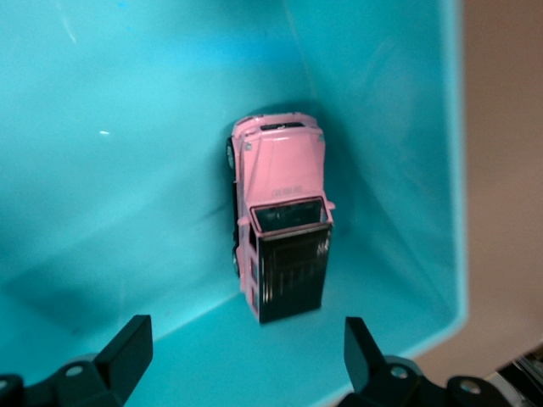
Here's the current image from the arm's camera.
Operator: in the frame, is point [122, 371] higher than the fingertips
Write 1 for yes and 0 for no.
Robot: 0.
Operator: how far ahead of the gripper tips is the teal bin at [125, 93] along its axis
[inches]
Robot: About 1.0 inches.
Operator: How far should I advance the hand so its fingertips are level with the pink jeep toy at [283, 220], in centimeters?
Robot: About 3.4 centimeters.
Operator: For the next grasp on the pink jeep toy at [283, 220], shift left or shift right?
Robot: Right.
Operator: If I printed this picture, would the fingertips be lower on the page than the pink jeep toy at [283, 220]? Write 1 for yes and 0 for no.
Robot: 1.
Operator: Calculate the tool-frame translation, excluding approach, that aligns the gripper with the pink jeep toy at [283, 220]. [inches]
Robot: Right: 0.7 inches / up: 1.8 inches.
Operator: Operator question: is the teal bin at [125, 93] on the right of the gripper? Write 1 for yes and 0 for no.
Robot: 0
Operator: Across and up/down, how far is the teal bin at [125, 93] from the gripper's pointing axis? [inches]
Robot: Left: 2.7 inches / up: 4.6 inches.
